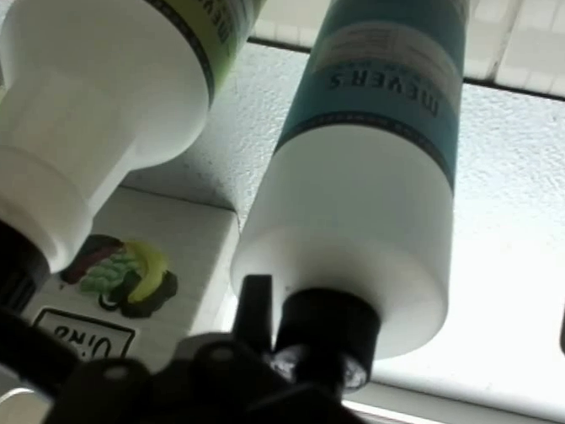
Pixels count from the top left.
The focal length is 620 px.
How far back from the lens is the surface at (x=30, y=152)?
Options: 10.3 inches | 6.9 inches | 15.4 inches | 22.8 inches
6.9 inches

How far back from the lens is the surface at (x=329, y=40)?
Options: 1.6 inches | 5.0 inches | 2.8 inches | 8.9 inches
8.9 inches

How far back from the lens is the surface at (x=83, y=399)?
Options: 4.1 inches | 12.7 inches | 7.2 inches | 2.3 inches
4.1 inches

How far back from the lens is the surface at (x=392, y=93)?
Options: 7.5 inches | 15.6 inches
7.5 inches

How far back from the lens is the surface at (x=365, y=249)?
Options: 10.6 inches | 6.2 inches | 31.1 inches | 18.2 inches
6.2 inches

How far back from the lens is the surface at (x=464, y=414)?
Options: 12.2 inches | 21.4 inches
21.4 inches

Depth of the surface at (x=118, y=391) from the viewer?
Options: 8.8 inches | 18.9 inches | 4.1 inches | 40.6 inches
4.1 inches

